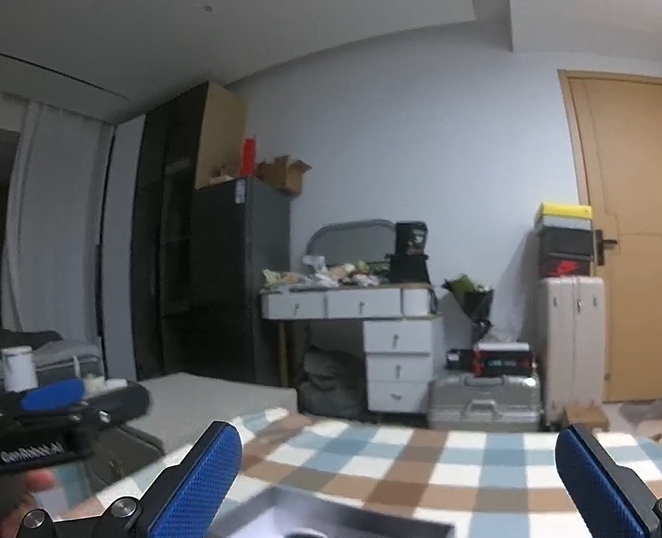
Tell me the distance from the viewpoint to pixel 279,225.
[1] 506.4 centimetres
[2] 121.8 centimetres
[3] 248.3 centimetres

[3] 248.3 centimetres

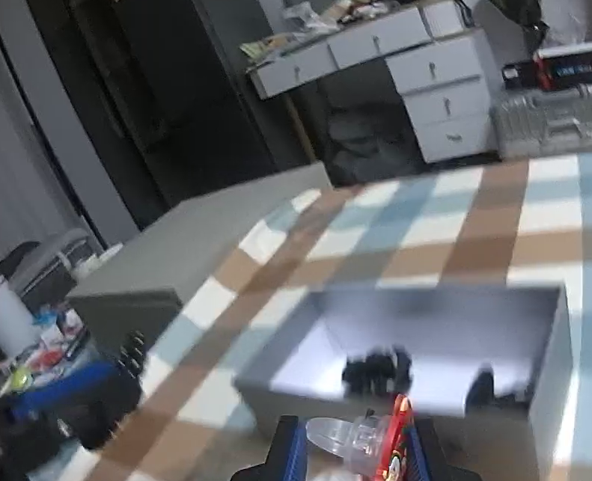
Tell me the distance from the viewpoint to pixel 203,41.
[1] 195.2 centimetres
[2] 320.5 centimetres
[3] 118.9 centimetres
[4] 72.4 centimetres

[1] 195.2 centimetres

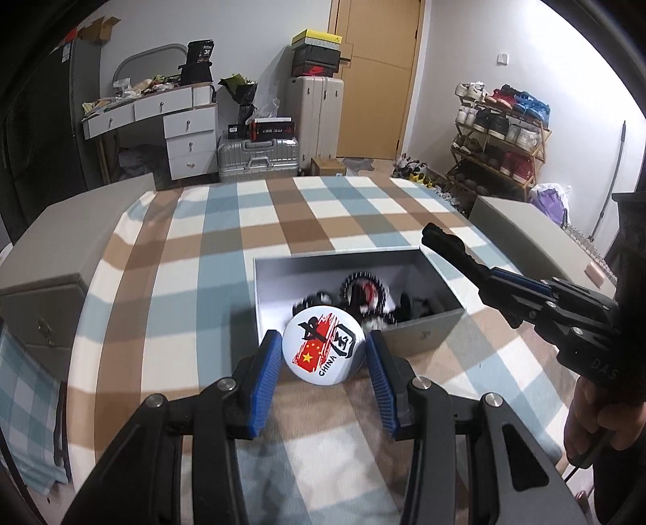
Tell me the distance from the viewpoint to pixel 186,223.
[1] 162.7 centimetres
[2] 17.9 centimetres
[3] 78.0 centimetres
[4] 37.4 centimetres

[4] 37.4 centimetres

